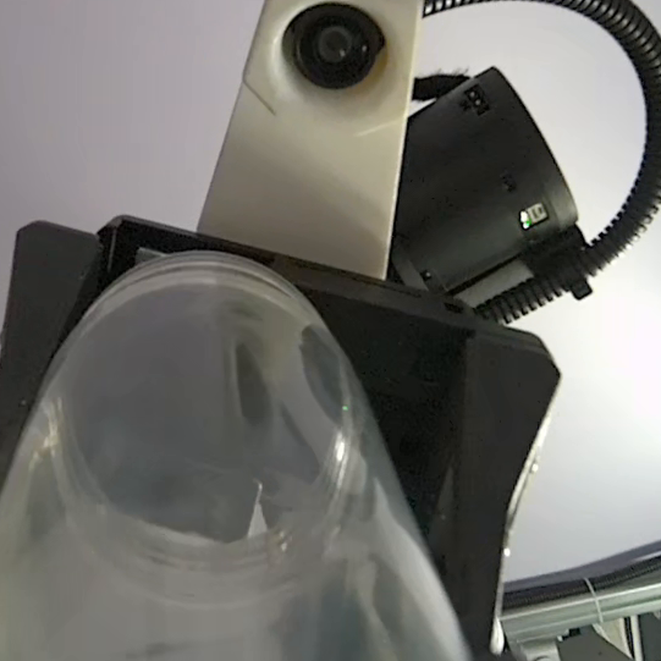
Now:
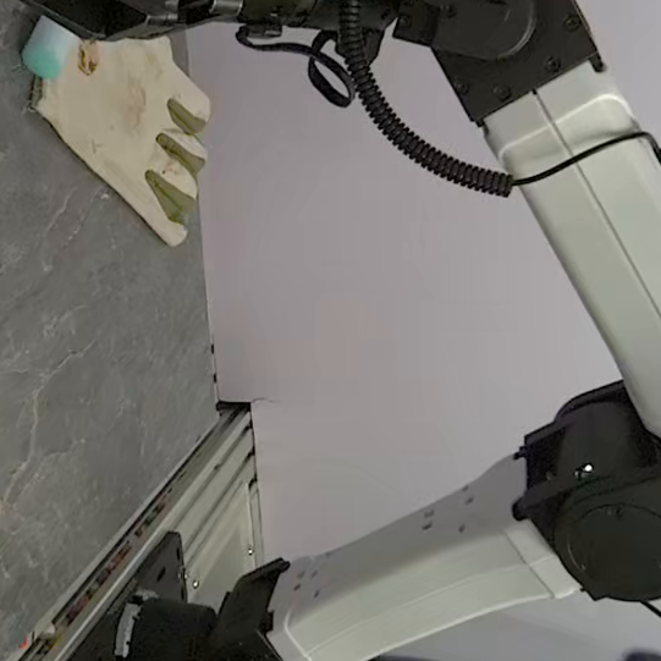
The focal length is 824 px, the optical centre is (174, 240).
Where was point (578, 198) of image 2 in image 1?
moved
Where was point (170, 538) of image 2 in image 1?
out of view
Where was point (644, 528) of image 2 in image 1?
moved
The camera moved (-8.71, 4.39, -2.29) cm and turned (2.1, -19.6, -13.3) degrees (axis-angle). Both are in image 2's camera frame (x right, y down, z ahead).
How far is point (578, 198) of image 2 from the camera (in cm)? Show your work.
Match in image 1: it moved, so can't triangulate
Depth ≈ 34.8 cm
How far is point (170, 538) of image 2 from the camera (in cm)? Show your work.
Match in image 1: out of view, so can't triangulate
Depth ≈ 67.9 cm
